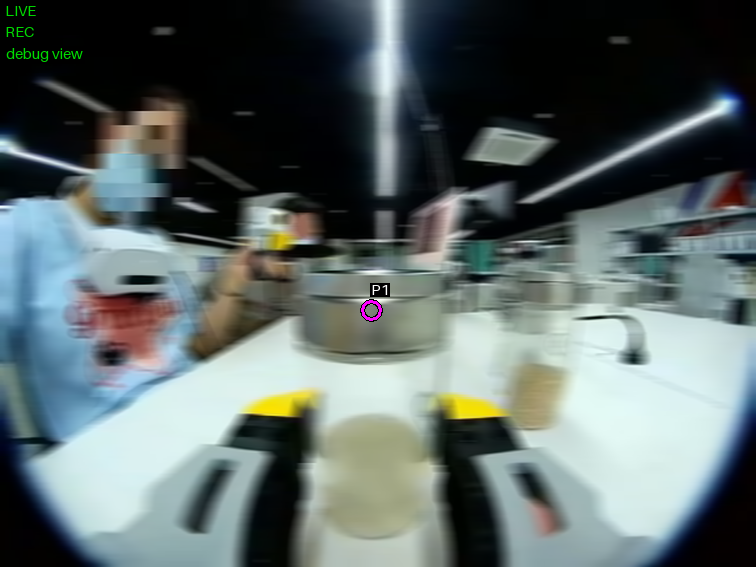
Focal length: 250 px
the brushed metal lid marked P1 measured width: 2.5 cm
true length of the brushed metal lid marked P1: 5.0 cm
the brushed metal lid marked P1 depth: 7.0 cm
